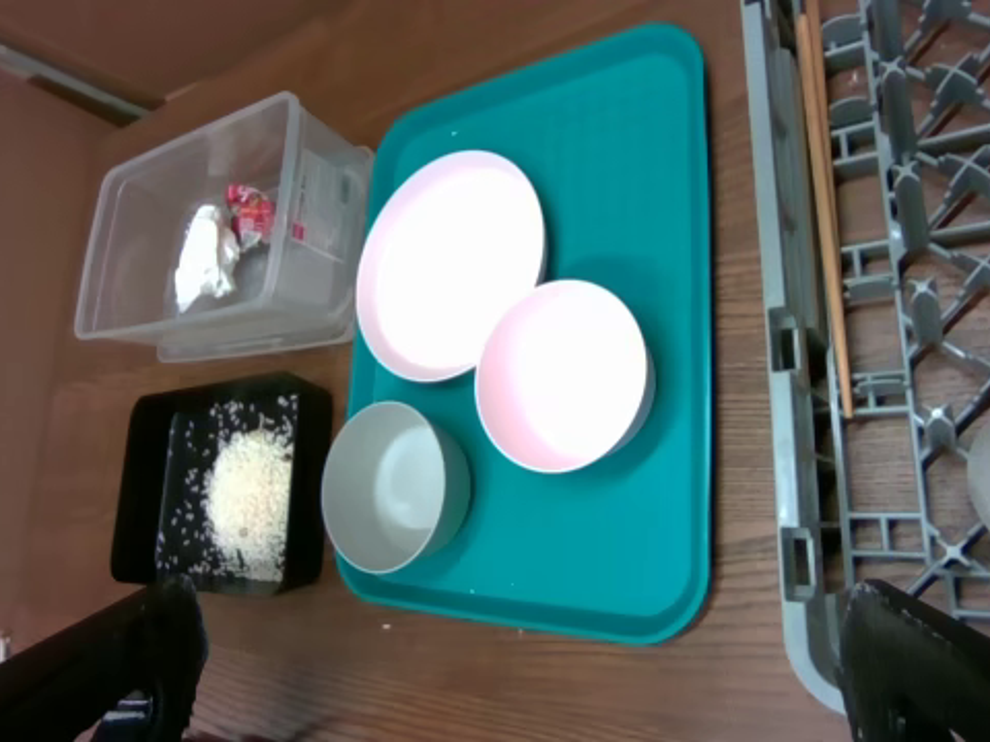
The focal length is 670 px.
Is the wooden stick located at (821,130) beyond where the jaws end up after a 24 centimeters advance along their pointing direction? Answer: yes
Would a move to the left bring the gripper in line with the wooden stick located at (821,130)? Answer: no
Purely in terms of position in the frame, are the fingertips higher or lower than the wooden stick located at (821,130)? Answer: lower
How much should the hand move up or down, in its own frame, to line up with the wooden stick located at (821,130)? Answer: up: 4 centimeters
